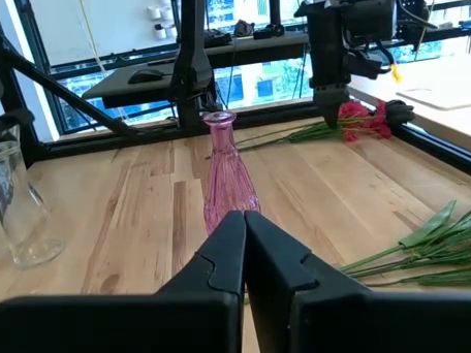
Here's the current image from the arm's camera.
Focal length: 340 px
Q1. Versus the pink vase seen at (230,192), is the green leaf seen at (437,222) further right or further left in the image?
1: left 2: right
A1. 2: right

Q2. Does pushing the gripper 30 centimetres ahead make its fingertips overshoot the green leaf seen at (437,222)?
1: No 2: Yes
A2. 2: Yes

